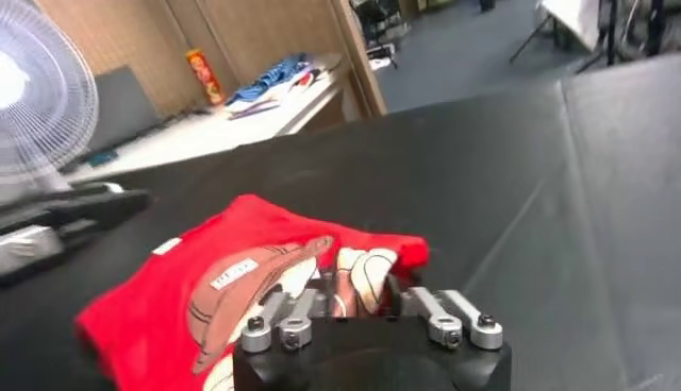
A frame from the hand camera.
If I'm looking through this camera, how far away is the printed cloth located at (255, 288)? The printed cloth located at (255, 288) sits about 25 centimeters away.
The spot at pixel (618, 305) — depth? It's roughly 19 centimeters from the lens.
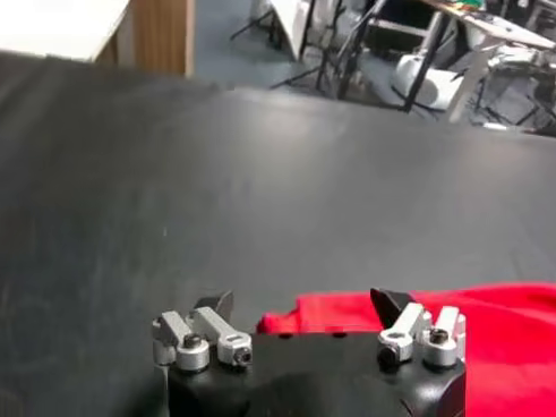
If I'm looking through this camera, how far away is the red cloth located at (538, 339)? The red cloth located at (538, 339) sits about 26 centimeters away.
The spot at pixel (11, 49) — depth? It's roughly 49 centimeters from the lens.
